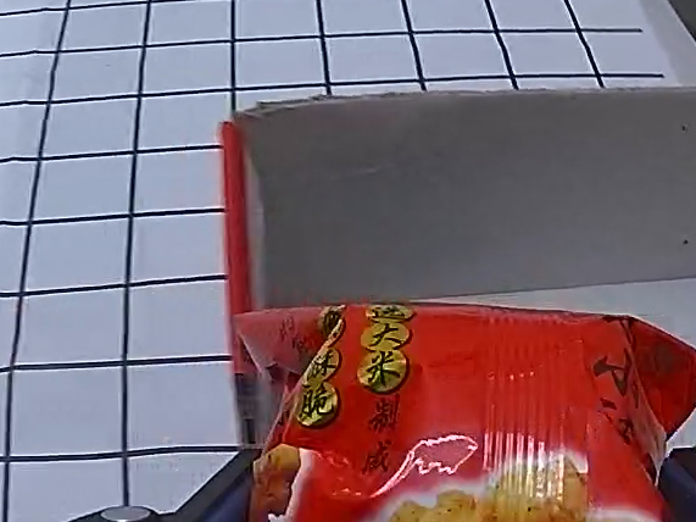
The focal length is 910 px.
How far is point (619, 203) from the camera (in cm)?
34.7
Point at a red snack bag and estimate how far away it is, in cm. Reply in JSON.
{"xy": [454, 517], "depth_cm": 11.4}
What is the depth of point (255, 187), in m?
0.289
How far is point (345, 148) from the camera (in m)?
0.298
